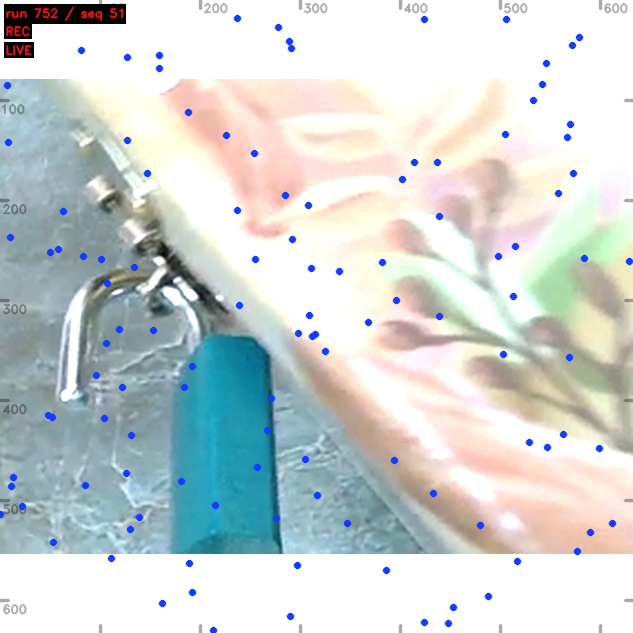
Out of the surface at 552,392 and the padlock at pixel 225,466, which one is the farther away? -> padlock at pixel 225,466
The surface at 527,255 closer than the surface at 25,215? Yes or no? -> yes
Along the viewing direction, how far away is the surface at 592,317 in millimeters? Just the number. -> 68
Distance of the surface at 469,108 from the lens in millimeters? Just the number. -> 83
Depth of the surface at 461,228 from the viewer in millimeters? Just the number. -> 76
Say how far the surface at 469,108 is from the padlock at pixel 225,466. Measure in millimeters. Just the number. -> 44
